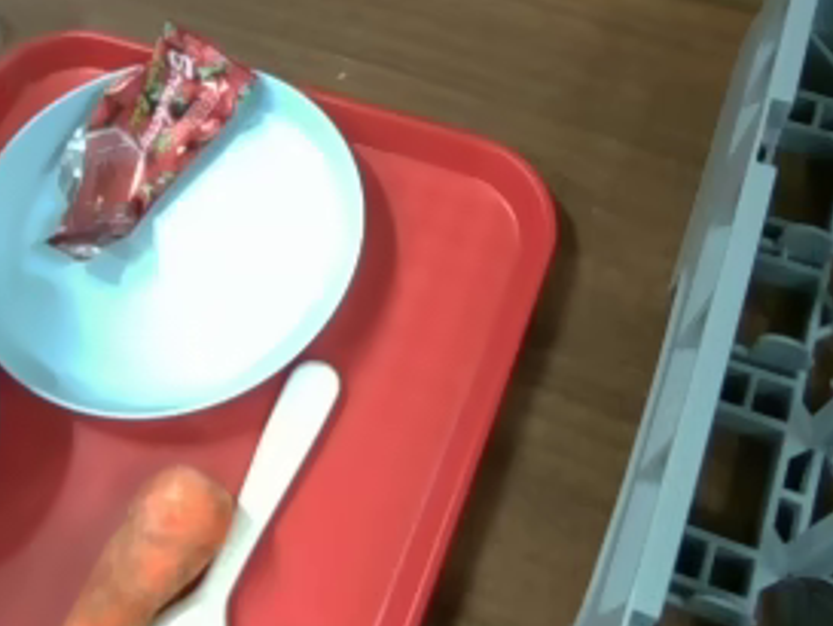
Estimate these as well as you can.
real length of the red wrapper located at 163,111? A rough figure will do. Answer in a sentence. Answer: The longest measurement of the red wrapper located at 163,111 is around 0.12 m.
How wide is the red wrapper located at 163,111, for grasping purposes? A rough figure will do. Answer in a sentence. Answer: The red wrapper located at 163,111 has a width of 0.05 m.
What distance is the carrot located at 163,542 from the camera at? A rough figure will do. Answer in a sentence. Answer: Measured from the camera, the carrot located at 163,542 is 0.36 m away.
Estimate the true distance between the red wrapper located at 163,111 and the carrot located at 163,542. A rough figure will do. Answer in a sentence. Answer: The Euclidean distance from the red wrapper located at 163,111 to the carrot located at 163,542 measures 0.21 m.
